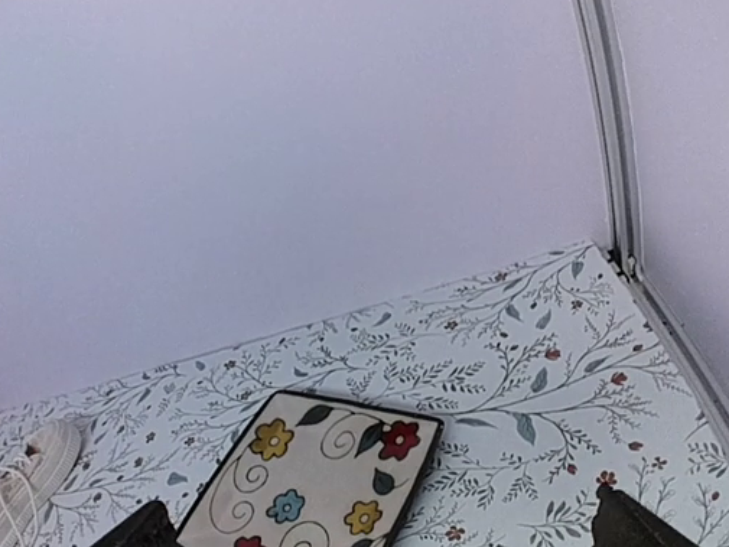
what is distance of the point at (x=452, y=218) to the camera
Around 22.2 in

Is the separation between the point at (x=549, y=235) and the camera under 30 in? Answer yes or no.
Yes

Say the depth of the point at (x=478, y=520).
Around 13.8 in

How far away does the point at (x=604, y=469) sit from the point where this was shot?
Around 13.4 in

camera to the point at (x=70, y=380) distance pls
Around 28.7 in

